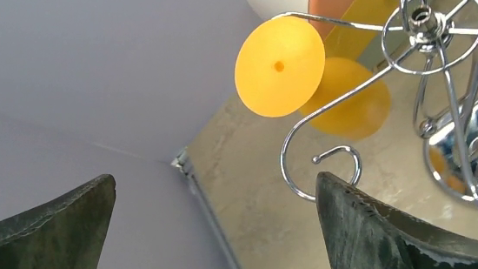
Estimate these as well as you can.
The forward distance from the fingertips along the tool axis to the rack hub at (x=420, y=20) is 3.6 in.
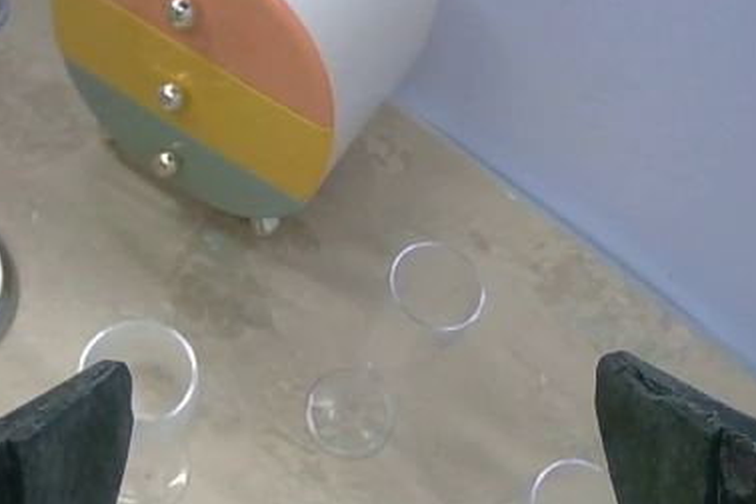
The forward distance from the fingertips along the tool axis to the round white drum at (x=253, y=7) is 13.0 in.
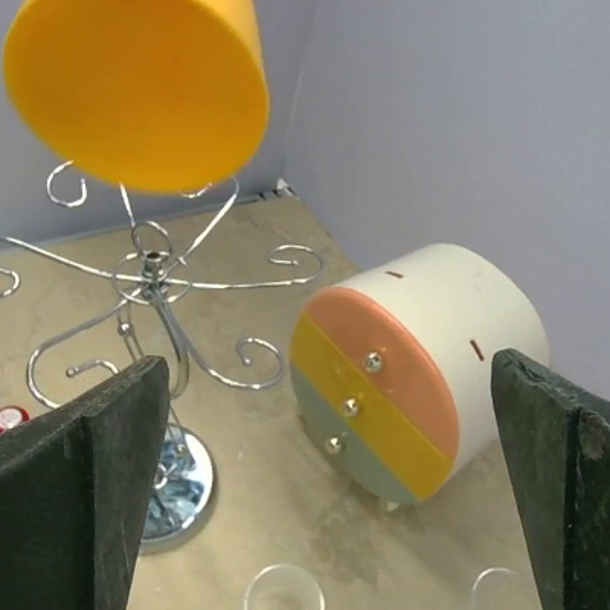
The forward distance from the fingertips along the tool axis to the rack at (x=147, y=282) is 7.5 in.
